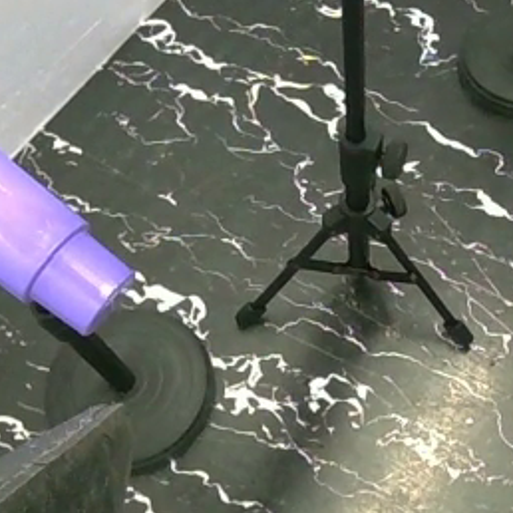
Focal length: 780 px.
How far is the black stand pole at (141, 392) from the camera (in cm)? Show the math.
Physical size ≈ 11.7 cm
Endpoints: (46, 387), (213, 396)
Size in the image = √((213 − 46)² + (396 − 387)²) = 167 px
Depth = focal length × physical size / size in the image = 780 × 11.7 / 167 = 54.6 cm
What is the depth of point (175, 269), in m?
0.574
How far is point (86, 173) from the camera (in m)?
0.612
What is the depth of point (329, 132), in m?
0.620
